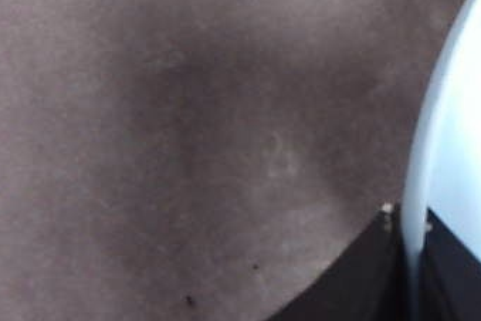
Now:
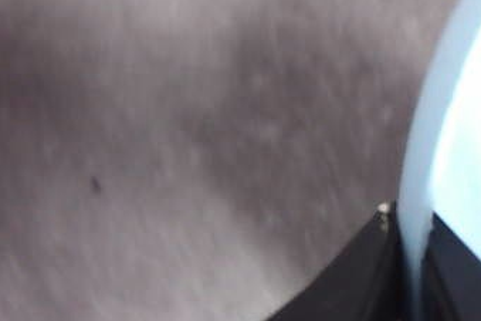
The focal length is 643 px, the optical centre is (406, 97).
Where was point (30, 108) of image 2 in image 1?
hidden
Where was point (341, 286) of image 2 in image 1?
on the gripper
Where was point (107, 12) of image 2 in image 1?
out of view
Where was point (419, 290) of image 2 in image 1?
on the gripper
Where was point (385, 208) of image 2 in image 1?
on the gripper
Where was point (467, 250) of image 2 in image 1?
on the gripper
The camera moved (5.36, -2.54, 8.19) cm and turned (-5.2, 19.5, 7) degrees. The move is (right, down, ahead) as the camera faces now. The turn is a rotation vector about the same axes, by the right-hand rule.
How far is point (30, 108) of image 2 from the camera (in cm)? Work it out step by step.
Same point in image 1: hidden, so can't triangulate
Depth by eye: about 22.7 cm
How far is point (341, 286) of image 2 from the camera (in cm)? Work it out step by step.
Same point in image 1: it moves with the camera, so can't triangulate
Depth by eye: about 9.6 cm
